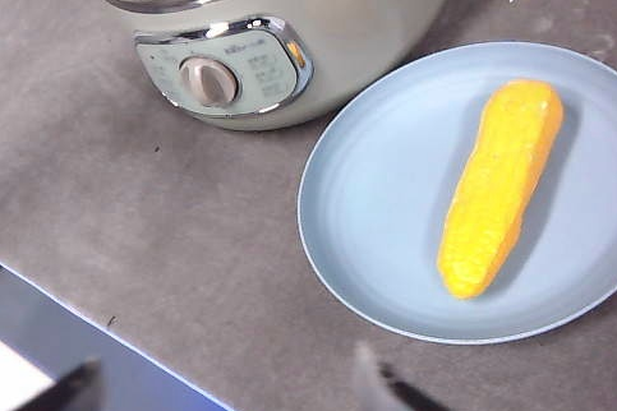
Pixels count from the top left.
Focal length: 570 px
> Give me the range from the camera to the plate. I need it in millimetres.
380 millimetres.
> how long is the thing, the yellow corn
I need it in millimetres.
129 millimetres.
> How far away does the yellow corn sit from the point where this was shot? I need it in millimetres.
315 millimetres.
